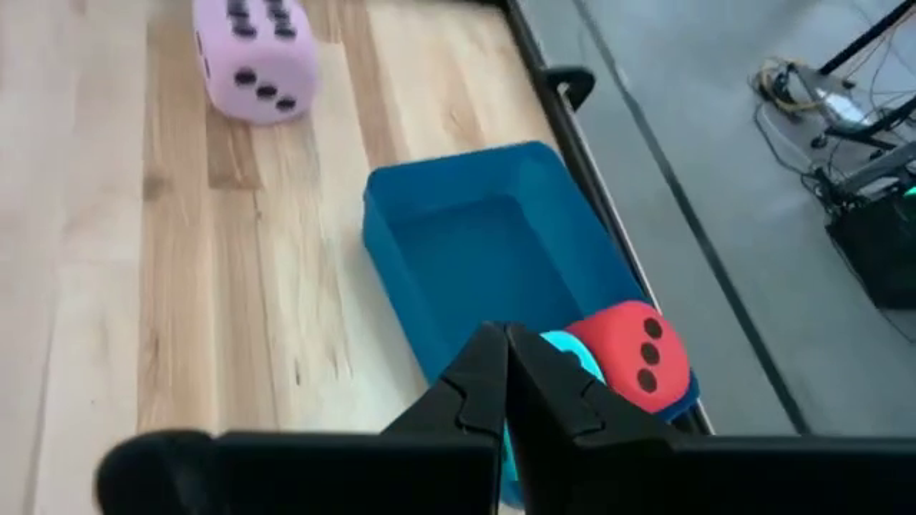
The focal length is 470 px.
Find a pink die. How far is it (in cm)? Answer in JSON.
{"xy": [252, 33], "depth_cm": 34.6}
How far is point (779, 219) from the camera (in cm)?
225.2
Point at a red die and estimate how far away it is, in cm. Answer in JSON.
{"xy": [631, 341], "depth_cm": 33.4}
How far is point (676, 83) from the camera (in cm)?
249.9
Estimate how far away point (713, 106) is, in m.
2.532
